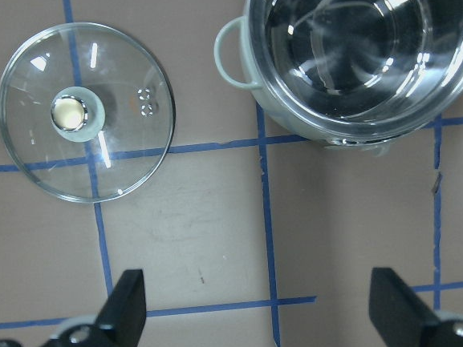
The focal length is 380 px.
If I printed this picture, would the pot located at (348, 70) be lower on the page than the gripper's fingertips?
No.

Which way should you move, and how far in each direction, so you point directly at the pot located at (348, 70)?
Right by 12.5 cm, up by 11.6 cm.

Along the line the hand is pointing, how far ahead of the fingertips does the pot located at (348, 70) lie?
~33.0 cm.

